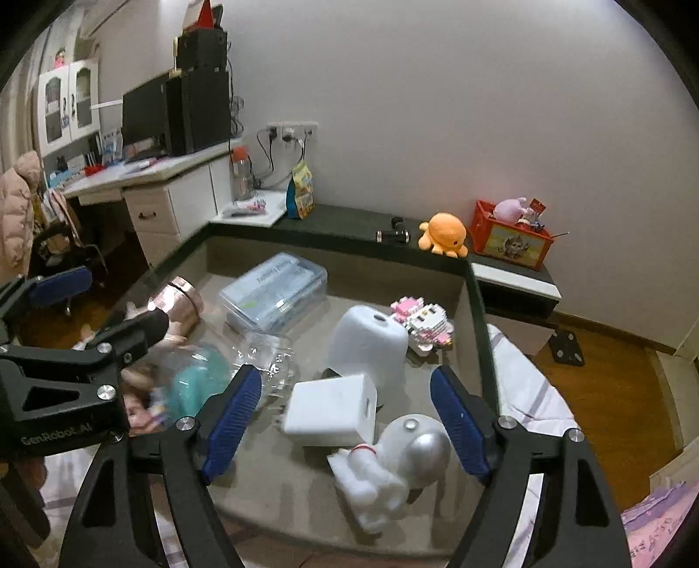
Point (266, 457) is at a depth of 6 inches.
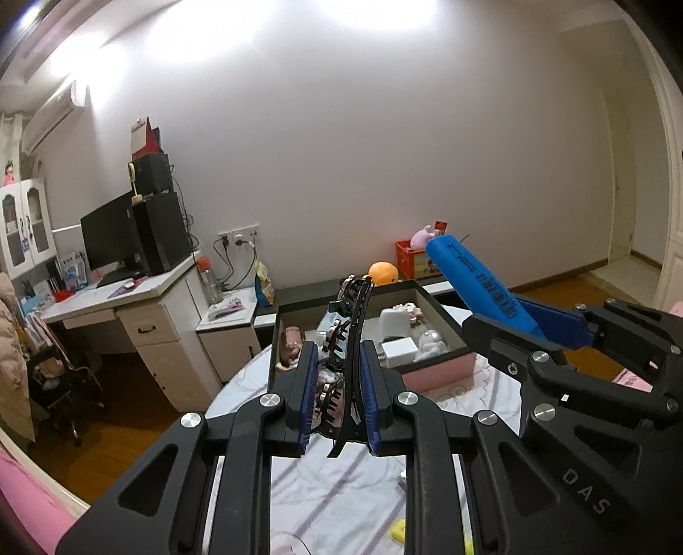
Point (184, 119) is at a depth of 42 inches.
